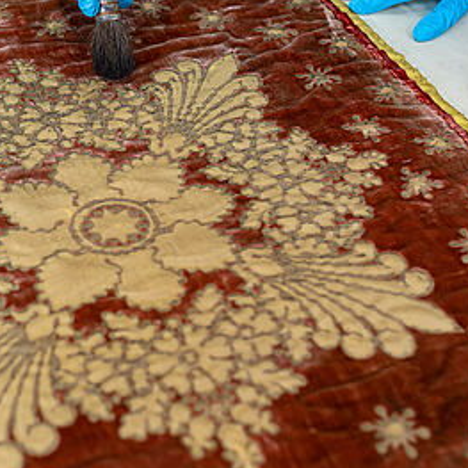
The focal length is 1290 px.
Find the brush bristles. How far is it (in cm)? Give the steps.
Pixel: (111, 48)
Edges: (105, 18), (116, 79)
Apparent span = √((116 - 105)² + (79 - 18)²) = 62 px
Real span ≈ 4.8 cm
Depth = focal length · real span / apparent span = 1290 · 4.8 / 62 = 99.9 cm
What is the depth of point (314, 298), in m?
0.837
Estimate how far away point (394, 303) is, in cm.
83.5
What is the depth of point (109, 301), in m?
0.840
